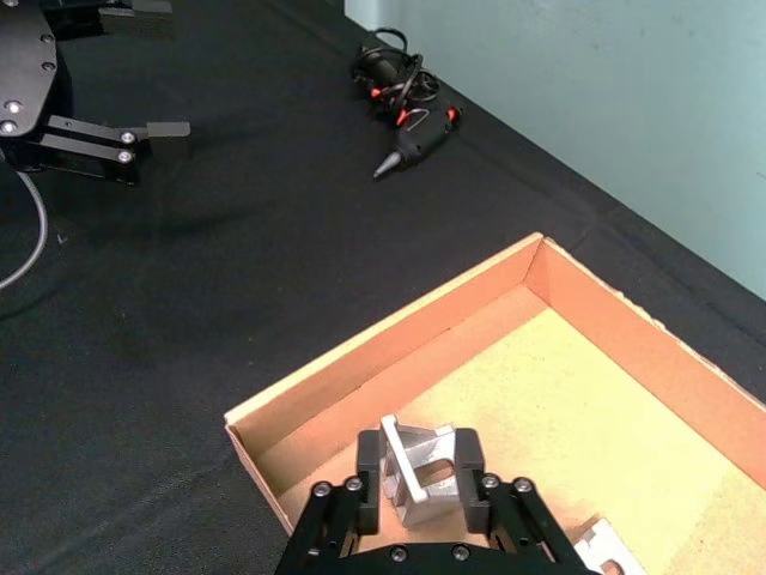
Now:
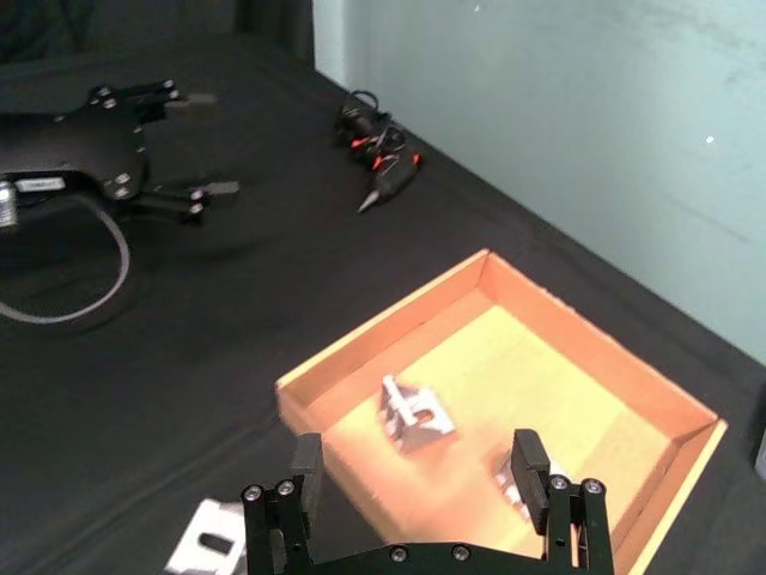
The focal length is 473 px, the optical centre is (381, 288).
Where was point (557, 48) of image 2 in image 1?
out of view
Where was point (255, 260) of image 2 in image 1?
[233, 234]
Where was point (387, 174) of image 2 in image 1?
[412, 130]
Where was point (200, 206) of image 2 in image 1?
[131, 153]
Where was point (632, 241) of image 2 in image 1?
[710, 231]
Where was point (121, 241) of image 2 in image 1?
[37, 198]
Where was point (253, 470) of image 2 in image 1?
[186, 540]
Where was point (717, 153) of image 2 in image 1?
out of view
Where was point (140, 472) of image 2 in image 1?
[21, 536]
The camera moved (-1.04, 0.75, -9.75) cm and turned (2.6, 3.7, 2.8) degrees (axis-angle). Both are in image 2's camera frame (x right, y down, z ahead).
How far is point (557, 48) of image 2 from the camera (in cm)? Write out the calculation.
Match in image 1: out of view, so can't triangulate
Depth ≈ 67.5 cm
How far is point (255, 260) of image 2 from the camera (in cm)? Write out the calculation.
Match in image 1: (233, 234)
Lens distortion: small
Without the rotation = (233, 234) rotated by (-2.6, -3.7, -2.8) degrees = (197, 263)
Disparity in x = 197 - 255 = -58 px
Pixels from centre = 197 - 381 = -184 px
Depth = (focal length × move right - pixels from centre × move ahead) / disparity = (473 × (-1.04) - (-184) × (-9.75)) / (-58) = (-491.92 - 1794) / (-58) = -2285.92 / (-58) = 39.4 cm
